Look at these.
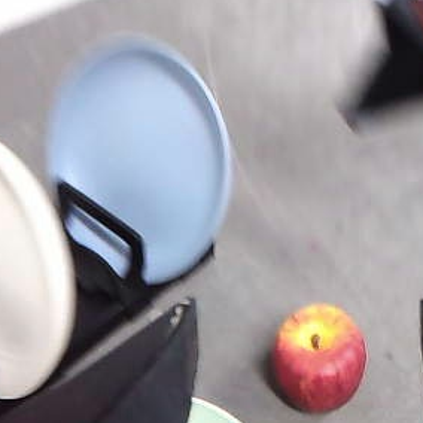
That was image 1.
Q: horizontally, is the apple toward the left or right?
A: right
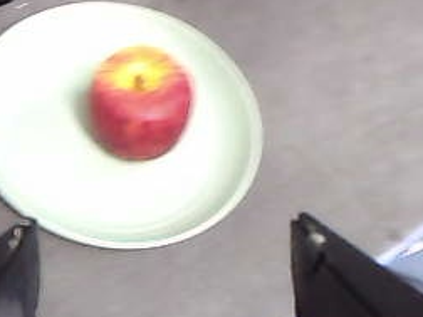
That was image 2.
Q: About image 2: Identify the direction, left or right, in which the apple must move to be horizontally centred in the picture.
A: right
